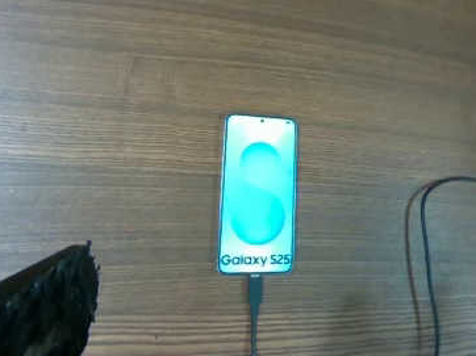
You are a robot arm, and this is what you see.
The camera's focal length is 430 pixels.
In the real world, the longest dimension of the phone is about 6 inches.
Measured across, the phone comes to 3 inches.
The phone is at a depth of 16 inches.
